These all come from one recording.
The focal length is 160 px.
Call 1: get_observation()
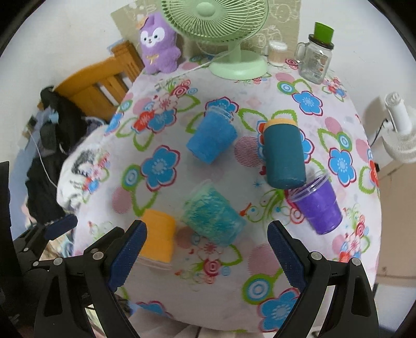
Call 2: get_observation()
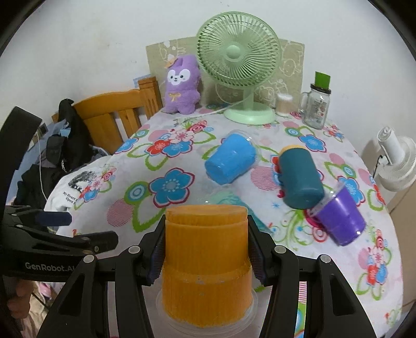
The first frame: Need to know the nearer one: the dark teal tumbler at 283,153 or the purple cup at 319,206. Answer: purple cup
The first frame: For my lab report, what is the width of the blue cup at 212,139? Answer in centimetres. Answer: 7.8
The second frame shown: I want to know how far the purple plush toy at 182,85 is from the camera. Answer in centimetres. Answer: 46.5
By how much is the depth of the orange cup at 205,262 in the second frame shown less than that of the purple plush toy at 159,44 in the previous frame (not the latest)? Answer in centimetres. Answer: 25.2
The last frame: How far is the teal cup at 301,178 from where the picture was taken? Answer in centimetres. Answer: 20.5
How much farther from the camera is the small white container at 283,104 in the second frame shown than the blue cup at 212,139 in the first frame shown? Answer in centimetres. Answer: 20.8
